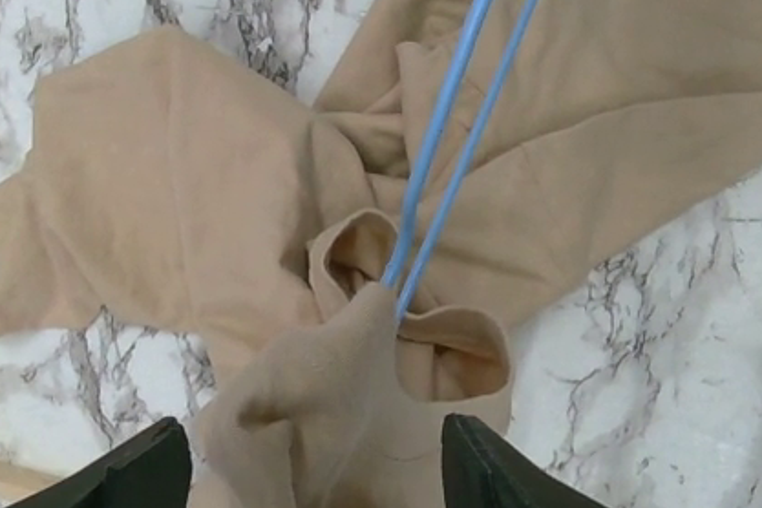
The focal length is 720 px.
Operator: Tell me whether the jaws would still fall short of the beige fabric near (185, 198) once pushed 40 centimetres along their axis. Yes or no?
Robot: No
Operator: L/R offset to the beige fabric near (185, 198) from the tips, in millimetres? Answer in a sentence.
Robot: Seen from the wrist camera, the beige fabric near (185, 198) is offset from the fingertips by 69 millimetres left.
